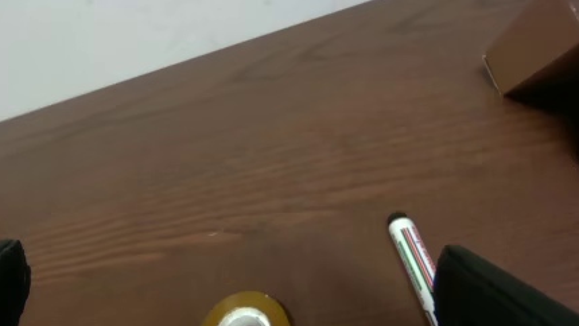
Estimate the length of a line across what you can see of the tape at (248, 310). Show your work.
Actual size ≈ 5.0 cm
Opposite edges: (203, 321), (288, 321)
Size in the image = 288 - 203 = 85 px
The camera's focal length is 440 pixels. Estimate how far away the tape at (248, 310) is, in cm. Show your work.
Distance from the camera = focal length × actual size / size in the image = 440 × 5.0 / 85 = 25.9 cm
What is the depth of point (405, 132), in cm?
35.6
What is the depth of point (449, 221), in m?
0.28
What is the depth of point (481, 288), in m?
0.08
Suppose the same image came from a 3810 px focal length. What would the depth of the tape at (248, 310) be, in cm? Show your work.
Distance from the camera = focal length × actual size / size in the image = 3810 × 5.0 / 85 = 224.1 cm
